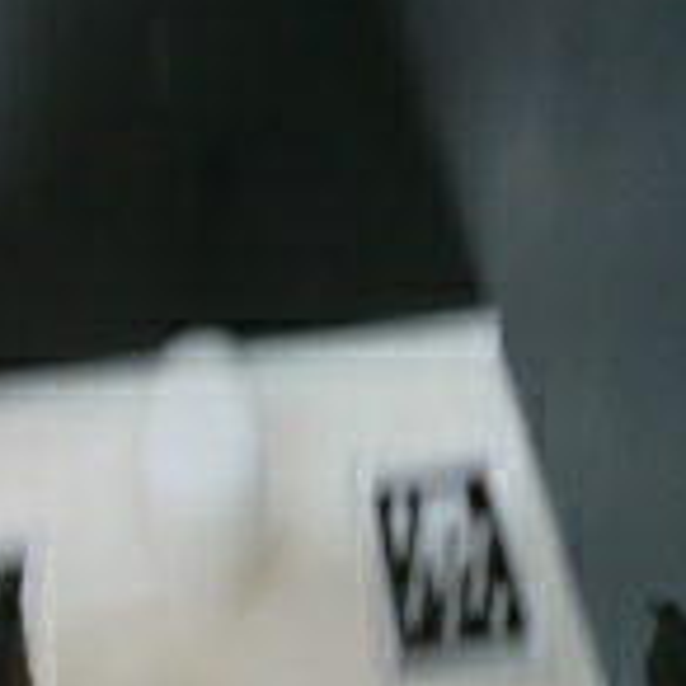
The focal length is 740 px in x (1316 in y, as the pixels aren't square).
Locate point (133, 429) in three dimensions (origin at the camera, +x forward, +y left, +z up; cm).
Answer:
(13.0, 3.7, -0.9)

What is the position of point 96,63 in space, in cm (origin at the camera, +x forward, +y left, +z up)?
(11.3, 3.9, 2.5)

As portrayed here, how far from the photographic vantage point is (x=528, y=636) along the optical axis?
11.8cm

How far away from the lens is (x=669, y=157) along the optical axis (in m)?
0.141

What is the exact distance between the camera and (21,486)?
123mm

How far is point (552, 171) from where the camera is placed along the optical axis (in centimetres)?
13.7

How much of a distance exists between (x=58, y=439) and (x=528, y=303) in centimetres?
8.9

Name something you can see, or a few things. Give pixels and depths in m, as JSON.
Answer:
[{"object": "round knob", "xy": [194, 453], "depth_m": 0.104}, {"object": "black-and-white tag", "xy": [453, 556], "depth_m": 0.123}]

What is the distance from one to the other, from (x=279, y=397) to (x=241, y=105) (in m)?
0.032

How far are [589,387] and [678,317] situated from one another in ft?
0.062

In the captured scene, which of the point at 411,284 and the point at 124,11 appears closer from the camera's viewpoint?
the point at 124,11

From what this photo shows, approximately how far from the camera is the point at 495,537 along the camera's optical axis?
125 millimetres

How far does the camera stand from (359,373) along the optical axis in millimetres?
139

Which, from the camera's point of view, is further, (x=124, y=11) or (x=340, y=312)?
(x=340, y=312)

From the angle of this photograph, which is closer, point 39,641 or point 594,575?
point 39,641

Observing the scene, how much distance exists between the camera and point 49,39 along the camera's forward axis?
0.361 ft

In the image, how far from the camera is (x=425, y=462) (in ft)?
0.429

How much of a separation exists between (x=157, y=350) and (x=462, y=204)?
5.8 cm
